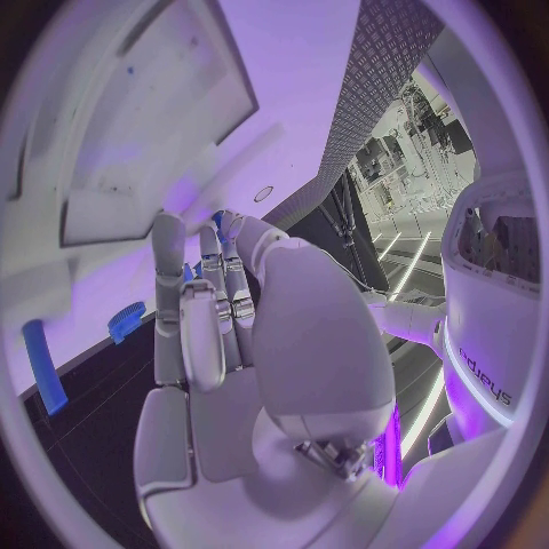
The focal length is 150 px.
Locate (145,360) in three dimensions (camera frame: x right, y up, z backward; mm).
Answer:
(-638, -361, -597)

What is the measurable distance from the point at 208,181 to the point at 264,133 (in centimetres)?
4.1

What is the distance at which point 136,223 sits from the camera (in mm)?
47

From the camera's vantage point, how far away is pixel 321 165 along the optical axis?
0.644 feet

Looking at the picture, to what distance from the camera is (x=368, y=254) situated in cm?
125.5

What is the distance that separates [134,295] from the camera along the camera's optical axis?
0.466ft

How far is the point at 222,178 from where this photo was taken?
0.289 ft

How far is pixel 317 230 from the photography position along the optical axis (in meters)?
0.673

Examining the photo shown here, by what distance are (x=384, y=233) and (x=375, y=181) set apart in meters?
2.158

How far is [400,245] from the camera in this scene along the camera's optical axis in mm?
3496

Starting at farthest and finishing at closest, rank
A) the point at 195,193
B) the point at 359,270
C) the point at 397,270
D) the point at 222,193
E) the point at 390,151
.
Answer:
the point at 397,270 → the point at 390,151 → the point at 359,270 → the point at 222,193 → the point at 195,193

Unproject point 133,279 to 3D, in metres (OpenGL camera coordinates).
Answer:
(-0.130, -0.004, -0.114)

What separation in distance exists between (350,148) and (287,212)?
0.629ft

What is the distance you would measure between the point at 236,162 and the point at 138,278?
129 millimetres

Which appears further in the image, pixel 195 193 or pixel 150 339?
pixel 150 339

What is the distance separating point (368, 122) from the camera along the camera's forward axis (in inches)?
5.10

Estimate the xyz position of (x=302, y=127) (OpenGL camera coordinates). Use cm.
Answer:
(2.5, 8.7, -9.4)

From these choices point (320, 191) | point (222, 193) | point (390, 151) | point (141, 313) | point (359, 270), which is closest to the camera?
point (222, 193)

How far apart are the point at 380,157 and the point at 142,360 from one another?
3.921m

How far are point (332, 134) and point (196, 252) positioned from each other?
7.24 inches

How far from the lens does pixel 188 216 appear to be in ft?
0.312

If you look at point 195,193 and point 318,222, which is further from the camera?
point 318,222

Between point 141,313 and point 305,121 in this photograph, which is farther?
point 141,313
